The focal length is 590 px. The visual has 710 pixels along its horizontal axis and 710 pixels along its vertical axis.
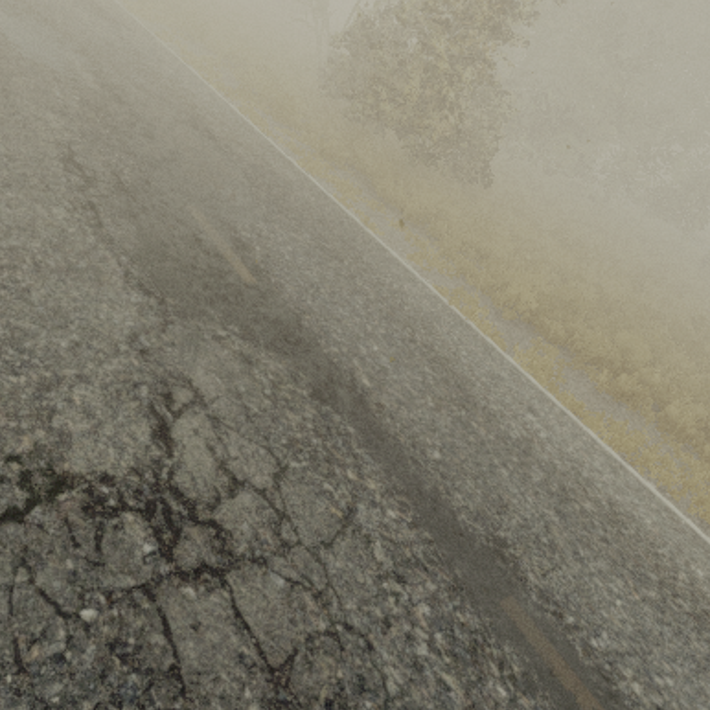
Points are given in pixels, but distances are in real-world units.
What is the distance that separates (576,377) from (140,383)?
23.1 feet

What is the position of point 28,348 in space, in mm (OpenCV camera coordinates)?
(-2201, -56, 3805)

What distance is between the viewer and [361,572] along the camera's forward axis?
12.6 ft

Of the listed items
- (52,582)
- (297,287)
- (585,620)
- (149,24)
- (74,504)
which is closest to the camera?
(52,582)

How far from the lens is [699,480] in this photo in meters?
8.43

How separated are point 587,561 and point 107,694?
3814 millimetres

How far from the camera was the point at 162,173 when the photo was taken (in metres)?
6.92

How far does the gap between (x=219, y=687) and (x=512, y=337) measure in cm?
726

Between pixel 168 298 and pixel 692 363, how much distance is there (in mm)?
11090

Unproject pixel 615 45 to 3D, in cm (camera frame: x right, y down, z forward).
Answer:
(986, -1190, 2185)

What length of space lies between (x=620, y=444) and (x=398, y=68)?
9.80 metres

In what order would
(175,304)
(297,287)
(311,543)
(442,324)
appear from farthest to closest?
1. (442,324)
2. (297,287)
3. (175,304)
4. (311,543)

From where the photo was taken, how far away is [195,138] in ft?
28.2

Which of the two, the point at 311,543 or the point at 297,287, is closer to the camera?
the point at 311,543

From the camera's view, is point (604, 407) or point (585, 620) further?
point (604, 407)

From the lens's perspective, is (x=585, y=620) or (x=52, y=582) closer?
(x=52, y=582)

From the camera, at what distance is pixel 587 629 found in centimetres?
452

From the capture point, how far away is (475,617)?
4.04m

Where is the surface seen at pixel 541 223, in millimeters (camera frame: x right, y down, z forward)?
(5507, -4052, 17757)

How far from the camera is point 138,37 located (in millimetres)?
12479

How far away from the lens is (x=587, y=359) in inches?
375

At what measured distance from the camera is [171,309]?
488cm

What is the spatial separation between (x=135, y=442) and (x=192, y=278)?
2149 millimetres
